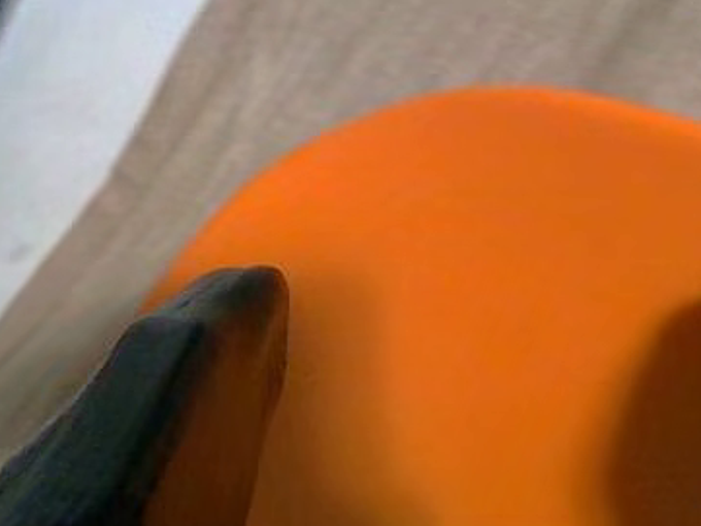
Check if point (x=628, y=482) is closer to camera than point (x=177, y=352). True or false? false
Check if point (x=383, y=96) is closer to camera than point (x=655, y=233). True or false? false
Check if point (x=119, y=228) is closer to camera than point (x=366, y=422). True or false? false
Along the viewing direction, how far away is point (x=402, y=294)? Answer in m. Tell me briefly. Somewhere near 0.127 meters.
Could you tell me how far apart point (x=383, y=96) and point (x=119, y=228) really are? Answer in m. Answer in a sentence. They're about 0.069 meters apart.
